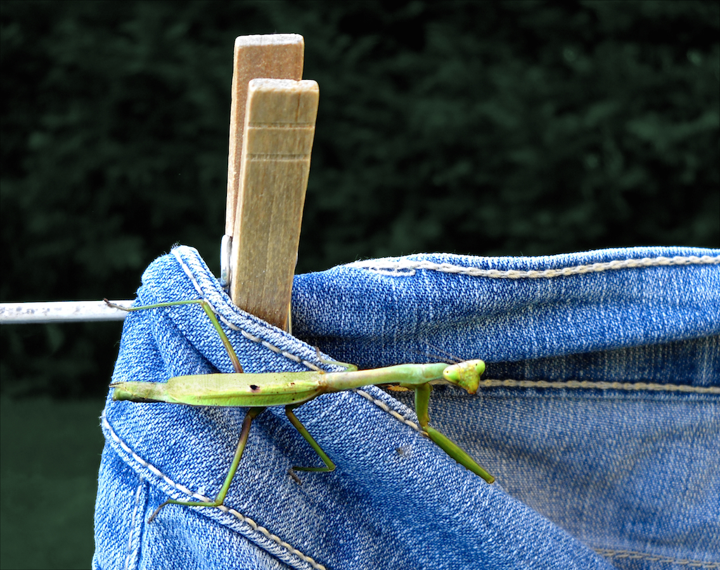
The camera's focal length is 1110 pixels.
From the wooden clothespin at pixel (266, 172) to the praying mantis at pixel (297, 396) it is 2 in.
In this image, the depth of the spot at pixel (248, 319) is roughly 8 in.
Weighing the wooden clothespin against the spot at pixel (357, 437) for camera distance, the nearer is the wooden clothespin.
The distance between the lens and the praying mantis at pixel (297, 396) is 8 in.
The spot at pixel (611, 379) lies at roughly 10 in from the camera.
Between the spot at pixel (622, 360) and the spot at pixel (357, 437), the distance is 3 in.
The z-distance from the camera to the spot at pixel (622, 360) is 10 in.
